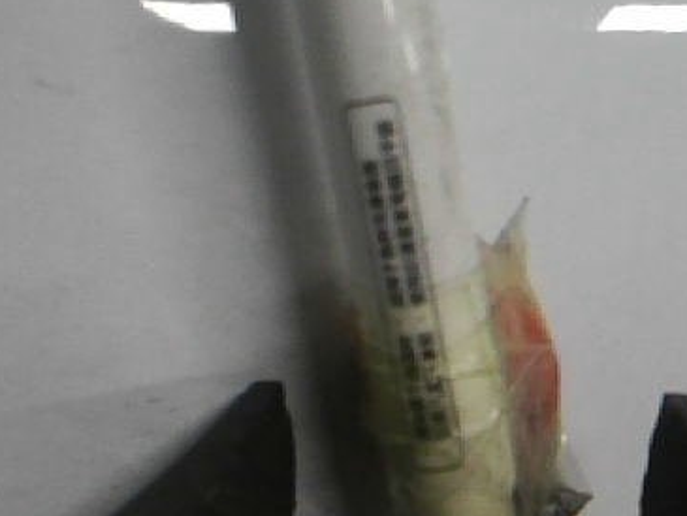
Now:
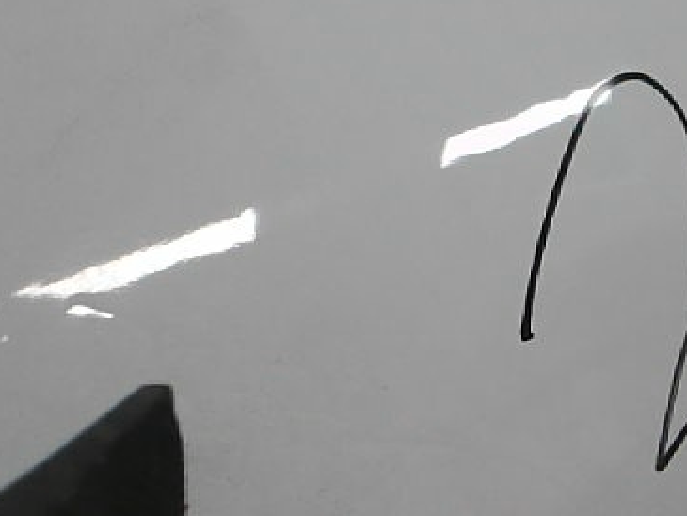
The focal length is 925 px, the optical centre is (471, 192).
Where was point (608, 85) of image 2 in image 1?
out of view
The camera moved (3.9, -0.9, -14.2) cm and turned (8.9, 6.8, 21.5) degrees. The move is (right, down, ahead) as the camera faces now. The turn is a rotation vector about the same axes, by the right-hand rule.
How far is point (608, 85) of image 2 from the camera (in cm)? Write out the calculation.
In image 1: out of view, so can't triangulate
Estimated depth ≈ 35.0 cm
